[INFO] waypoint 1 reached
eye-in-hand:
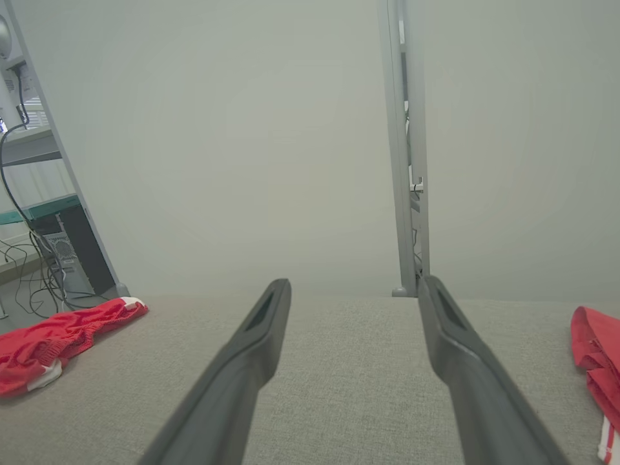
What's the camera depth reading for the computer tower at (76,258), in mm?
1286 mm
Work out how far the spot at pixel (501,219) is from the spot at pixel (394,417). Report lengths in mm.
499 mm
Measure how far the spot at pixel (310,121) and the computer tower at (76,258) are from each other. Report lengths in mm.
1120 mm
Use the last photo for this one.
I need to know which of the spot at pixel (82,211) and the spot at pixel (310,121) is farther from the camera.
The spot at pixel (82,211)
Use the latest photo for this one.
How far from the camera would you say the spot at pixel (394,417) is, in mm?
256 mm
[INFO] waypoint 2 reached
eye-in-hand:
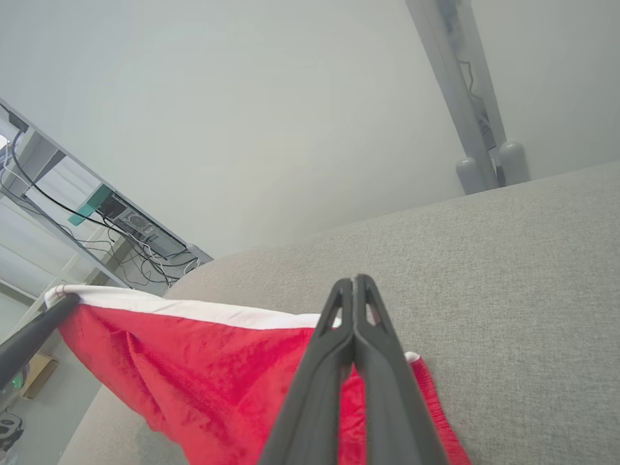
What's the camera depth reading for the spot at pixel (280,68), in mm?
538 mm
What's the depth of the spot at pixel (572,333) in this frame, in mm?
173 mm
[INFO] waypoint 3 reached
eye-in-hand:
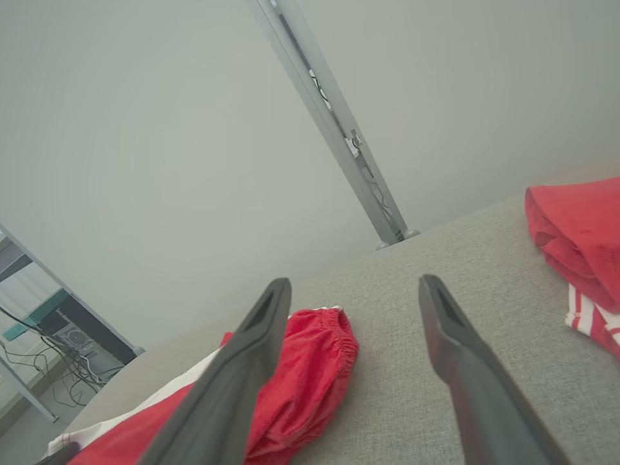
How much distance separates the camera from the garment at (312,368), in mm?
225 mm
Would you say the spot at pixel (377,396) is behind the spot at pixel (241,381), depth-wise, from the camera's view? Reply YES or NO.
YES
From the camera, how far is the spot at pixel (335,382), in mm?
223 mm
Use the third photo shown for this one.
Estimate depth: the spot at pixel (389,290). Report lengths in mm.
338 mm
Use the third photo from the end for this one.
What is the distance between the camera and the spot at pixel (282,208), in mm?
771 mm
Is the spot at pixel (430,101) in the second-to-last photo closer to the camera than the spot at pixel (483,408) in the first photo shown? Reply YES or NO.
NO
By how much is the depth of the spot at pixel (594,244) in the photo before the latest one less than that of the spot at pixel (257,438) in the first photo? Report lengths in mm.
69 mm
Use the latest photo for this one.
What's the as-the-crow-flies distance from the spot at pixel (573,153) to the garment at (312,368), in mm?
624 mm
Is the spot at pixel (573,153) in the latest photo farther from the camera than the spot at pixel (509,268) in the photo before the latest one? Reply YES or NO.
YES
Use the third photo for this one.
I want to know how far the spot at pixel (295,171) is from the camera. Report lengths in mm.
709 mm
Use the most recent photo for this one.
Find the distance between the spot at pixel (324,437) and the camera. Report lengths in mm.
227 mm
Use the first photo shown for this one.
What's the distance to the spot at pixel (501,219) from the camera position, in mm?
595 mm
